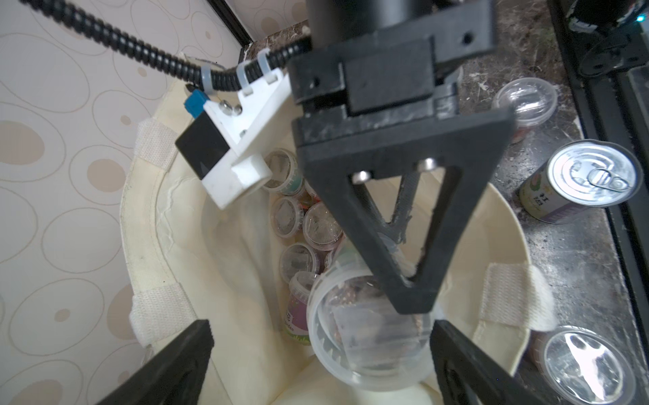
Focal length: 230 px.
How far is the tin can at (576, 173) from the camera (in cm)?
24.4
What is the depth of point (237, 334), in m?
0.21
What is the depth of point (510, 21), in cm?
40.9
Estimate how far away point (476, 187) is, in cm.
7.4
